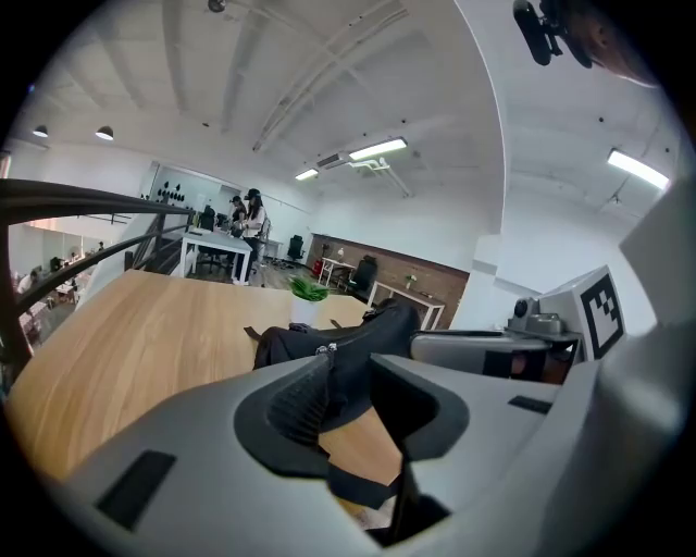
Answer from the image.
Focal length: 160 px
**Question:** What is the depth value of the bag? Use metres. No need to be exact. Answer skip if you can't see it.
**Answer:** 0.3 m

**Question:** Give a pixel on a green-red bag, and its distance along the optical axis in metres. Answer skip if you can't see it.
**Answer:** skip

